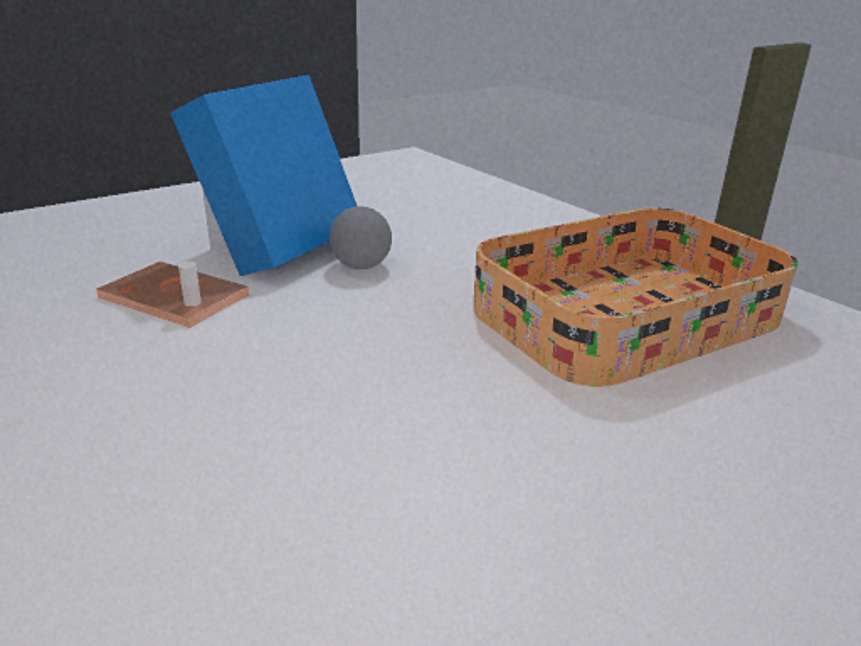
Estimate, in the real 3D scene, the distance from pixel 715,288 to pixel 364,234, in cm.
31.2
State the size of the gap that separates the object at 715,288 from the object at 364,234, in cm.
9.5
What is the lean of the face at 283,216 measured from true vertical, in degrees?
24
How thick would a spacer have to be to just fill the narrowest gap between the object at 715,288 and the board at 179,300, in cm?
18.8
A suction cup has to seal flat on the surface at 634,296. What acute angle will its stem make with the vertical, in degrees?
0
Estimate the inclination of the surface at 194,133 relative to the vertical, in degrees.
0
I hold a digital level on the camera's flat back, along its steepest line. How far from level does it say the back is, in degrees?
62
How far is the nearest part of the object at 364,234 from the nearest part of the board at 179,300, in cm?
8.3
